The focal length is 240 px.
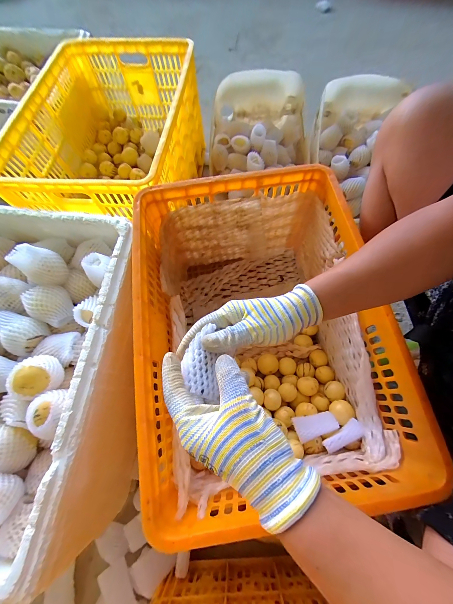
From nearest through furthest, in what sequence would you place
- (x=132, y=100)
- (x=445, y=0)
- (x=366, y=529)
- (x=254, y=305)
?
(x=366, y=529)
(x=254, y=305)
(x=132, y=100)
(x=445, y=0)

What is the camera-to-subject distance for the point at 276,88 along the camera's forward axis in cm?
84.7

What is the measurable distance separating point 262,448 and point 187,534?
0.235 m

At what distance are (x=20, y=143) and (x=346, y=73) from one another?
2242 millimetres

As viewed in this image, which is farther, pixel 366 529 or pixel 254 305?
pixel 254 305

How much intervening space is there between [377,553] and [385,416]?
13.12 inches

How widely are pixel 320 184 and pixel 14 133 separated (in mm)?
766

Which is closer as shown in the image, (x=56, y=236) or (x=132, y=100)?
(x=56, y=236)

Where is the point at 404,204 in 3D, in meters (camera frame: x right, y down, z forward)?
(0.349, -0.188, 0.462)

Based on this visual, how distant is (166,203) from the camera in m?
0.541

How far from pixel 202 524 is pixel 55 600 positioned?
53.1 cm

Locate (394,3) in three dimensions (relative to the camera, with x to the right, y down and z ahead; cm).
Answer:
(107.7, -189.4, 154.8)

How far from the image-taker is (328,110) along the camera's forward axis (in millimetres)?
850

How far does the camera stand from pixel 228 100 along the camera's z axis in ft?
2.723

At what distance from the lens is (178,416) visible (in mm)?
210

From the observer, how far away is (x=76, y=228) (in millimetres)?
524

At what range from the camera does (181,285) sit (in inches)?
27.68

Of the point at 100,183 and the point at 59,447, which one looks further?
the point at 100,183

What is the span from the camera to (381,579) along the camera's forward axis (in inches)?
5.53

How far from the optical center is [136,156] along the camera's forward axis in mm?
873

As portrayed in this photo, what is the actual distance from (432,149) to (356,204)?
432mm

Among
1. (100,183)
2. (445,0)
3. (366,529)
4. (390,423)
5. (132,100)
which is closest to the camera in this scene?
(366,529)

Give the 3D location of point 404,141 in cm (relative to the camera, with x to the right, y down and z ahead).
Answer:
(29.2, -25.9, 38.8)
